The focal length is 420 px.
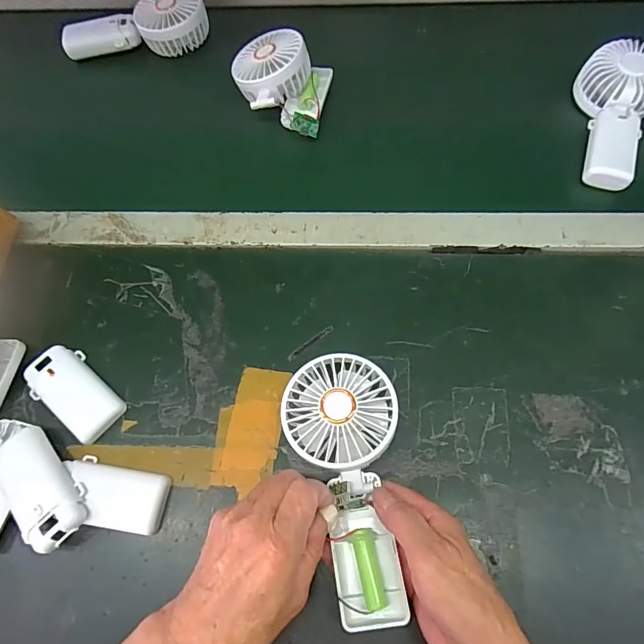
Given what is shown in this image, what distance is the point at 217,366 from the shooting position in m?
0.38

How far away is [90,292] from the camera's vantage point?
0.42m

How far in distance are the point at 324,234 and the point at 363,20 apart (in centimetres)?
33.2

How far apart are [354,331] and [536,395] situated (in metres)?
0.17

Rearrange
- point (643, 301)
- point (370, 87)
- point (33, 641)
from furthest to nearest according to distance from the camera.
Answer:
1. point (370, 87)
2. point (643, 301)
3. point (33, 641)

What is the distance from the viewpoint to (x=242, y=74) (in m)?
0.48

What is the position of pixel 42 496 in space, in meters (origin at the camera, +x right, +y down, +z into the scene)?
(-0.208, 0.130, 0.316)

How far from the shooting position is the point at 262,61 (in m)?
0.47

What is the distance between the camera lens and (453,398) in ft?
1.20

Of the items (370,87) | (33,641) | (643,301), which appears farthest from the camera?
(370,87)

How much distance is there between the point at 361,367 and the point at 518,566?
0.18 metres

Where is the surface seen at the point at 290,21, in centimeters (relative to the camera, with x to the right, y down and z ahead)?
(-4.0, -38.8, 54.7)

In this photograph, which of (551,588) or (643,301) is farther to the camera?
(643,301)

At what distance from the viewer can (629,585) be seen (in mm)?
303

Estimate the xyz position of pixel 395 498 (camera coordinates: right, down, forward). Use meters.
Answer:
(0.051, 0.122, 0.294)

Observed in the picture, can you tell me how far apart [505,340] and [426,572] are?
8.42 inches

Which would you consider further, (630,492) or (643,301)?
(643,301)

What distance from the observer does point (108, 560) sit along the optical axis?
321mm

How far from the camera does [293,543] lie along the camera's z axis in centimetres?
24.8

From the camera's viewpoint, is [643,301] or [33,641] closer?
[33,641]

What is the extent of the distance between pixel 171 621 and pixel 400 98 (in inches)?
21.40

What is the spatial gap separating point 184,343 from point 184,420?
71 mm

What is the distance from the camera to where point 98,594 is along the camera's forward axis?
312 millimetres
